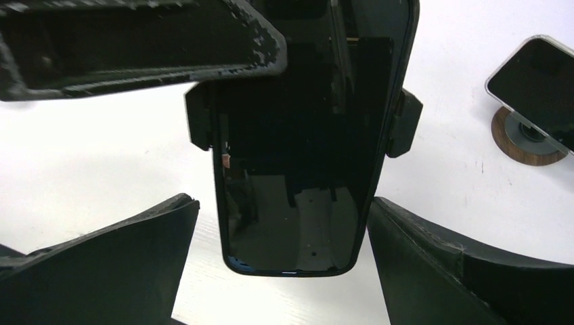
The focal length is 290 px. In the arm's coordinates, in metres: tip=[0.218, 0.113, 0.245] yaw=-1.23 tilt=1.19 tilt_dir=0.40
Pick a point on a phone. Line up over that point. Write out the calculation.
Phone: pixel (304, 170)
Spot straight below the gripper: (279, 197)
Gap right in the image ≈ 0.014 m
Gap up in the image ≈ 0.008 m
Image right, in the arm's axes = (cos(yaw), sin(yaw)) = (cos(-1.23), sin(-1.23)) = (0.334, -0.942)
Image up, in the arm's axes = (-sin(yaw), cos(yaw)) = (0.942, 0.334)
Move = gap right * image right + gap up * image up = 0.014 * (0.334, -0.942) + 0.008 * (0.942, 0.334) = (0.012, -0.011) m
Goal = tip + move = (0.218, 0.113) + (0.012, -0.011) = (0.230, 0.102) m
Distance to move = sqrt(0.012^2 + (-0.011)^2) = 0.016 m
Lined up already (within 0.02 m)? 0.016 < 0.02, so yes
